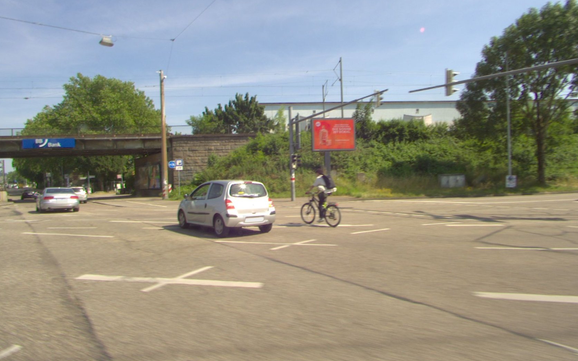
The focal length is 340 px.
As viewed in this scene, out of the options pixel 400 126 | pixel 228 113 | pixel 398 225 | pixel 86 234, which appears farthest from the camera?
pixel 228 113

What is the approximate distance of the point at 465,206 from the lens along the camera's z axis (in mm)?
16173

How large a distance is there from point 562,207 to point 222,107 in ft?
171

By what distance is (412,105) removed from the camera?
65.1 m

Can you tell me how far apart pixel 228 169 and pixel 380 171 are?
557 inches

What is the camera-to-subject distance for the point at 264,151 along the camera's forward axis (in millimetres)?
33564

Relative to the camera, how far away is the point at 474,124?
28.7m

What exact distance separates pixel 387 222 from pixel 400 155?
23.0 meters

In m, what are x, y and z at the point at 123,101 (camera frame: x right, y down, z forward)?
(-31.63, -14.51, 65.17)

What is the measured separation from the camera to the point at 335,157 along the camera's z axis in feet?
105

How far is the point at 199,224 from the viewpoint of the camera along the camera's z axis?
31.8 feet

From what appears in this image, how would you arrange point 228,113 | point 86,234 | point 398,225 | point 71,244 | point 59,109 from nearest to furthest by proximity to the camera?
point 71,244
point 86,234
point 398,225
point 228,113
point 59,109

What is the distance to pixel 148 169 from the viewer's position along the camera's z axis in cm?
4004

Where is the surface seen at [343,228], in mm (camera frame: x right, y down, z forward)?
(1679, 1409, 10381)

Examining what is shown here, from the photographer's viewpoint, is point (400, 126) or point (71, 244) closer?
point (71, 244)

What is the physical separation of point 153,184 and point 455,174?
31271mm

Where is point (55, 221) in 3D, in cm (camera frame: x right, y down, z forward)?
(-832, 141, 1220)

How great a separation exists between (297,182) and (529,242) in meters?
20.9

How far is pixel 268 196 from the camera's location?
8998 millimetres

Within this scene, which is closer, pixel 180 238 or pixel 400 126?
pixel 180 238

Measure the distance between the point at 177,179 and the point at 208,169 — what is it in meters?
5.80

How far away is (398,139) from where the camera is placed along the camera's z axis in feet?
117
